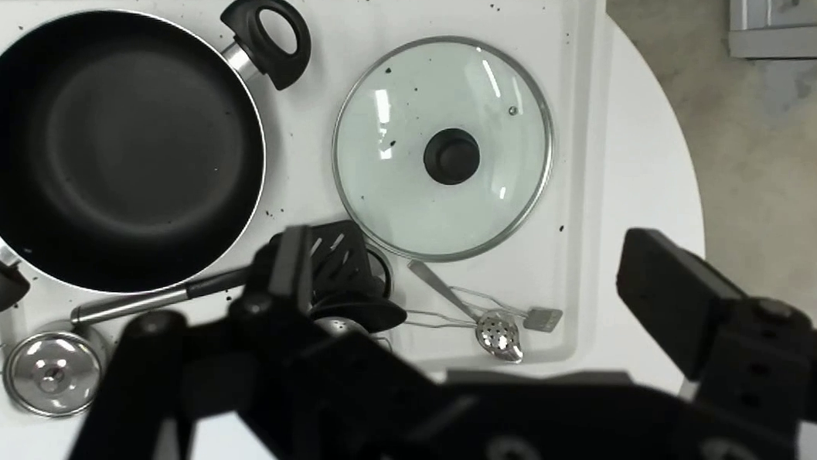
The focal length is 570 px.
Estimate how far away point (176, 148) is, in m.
0.597
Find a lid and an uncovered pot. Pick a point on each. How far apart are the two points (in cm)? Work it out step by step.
Lid: at (398, 175), depth ≈ 63.9 cm
Uncovered pot: at (120, 147), depth ≈ 58.9 cm
Gap in the image plane ≈ 29.4 cm
Depth gap = 63.9 - 58.9 = 5.0 cm
Distance = √(gap in the image plane² + depth gap²) = √(29.4² + 5.0²) = 29.8 cm
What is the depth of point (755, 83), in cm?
158.0
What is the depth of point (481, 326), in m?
0.695
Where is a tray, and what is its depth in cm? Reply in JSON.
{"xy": [590, 136], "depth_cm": 64.8}
